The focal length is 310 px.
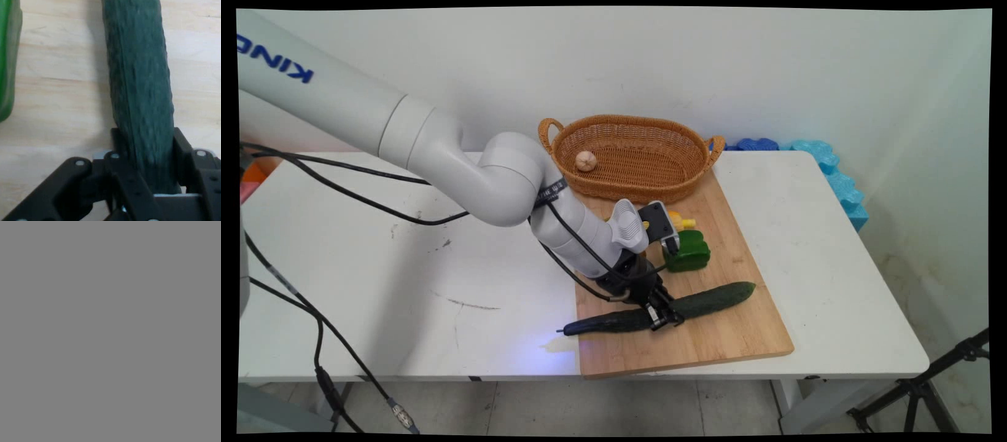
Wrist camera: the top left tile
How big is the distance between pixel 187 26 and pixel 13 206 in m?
0.182

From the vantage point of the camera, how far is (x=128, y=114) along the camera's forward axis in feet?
0.573

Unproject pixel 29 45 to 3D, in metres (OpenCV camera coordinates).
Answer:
(-0.058, -0.046, 0.222)

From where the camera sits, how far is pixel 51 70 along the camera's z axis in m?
0.220

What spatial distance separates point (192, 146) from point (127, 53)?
8.7 centimetres

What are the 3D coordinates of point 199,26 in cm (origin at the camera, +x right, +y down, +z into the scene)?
(7.0, -6.6, 25.2)

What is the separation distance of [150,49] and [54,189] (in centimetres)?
9.7

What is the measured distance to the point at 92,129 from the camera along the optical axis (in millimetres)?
213

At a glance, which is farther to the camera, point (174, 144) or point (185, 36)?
point (185, 36)

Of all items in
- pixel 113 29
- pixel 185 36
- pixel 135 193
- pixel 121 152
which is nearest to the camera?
pixel 135 193

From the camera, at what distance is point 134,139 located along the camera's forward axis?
172 millimetres

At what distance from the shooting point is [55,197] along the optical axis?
4.60 inches

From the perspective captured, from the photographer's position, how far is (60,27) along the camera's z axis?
0.756 feet

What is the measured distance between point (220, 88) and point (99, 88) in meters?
0.091

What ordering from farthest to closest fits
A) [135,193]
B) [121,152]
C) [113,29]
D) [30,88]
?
[30,88]
[113,29]
[121,152]
[135,193]

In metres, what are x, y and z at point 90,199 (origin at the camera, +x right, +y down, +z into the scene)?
(-0.009, 0.041, 0.144)

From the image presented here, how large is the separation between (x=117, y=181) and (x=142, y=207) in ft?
0.067

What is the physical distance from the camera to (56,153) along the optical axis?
0.670ft

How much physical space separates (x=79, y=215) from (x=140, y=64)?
8.6cm

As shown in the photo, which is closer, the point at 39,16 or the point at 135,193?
the point at 135,193

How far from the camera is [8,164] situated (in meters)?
0.197

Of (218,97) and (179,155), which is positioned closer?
(179,155)

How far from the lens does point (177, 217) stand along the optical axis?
10.7 centimetres
